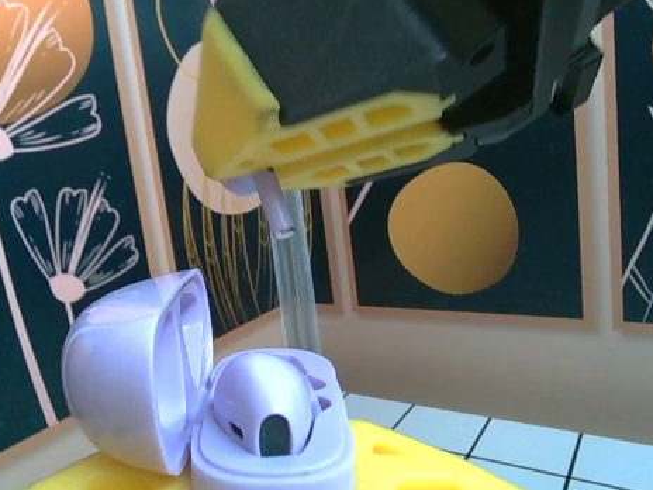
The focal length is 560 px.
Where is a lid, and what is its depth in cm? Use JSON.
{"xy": [140, 345], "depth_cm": 6.4}
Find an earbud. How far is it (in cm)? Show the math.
Location: (265, 399)
Opposite edges: (214, 387), (313, 422)
Size in pixels = √((313 − 214)² + (422 − 387)²) = 105 px
Actual size ≈ 1.3 cm
Depth = focal length × actual size ÷ size in pixels = 560 × 1.3 ÷ 105 = 6.9 cm
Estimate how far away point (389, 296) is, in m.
0.824
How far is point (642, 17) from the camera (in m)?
0.577
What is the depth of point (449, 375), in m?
0.789
